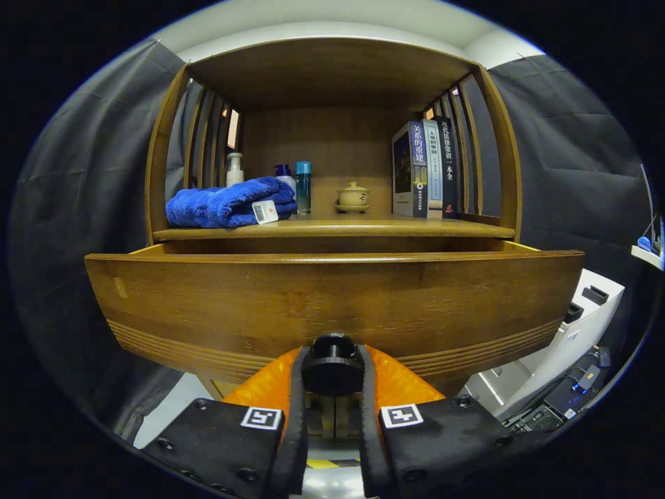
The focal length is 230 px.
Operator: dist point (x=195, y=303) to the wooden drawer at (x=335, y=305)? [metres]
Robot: 0.106
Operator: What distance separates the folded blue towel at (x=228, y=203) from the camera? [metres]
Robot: 0.239
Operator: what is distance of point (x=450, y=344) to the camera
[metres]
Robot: 0.148
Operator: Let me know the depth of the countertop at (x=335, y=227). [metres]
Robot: 0.263
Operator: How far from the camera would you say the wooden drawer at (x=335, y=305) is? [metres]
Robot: 0.143
